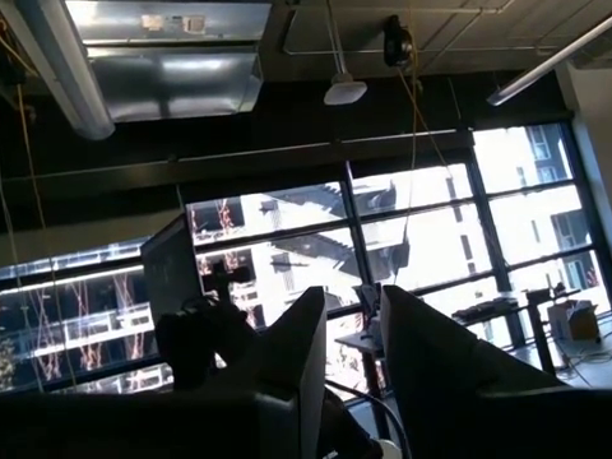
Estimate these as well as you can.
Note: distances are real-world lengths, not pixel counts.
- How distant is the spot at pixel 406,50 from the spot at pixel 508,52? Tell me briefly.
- Just about 4.7 feet.
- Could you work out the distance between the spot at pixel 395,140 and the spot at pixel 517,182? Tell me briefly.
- Just about 5.3 feet.
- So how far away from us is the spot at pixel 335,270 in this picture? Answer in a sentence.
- The spot at pixel 335,270 sits about 12.5 feet away.
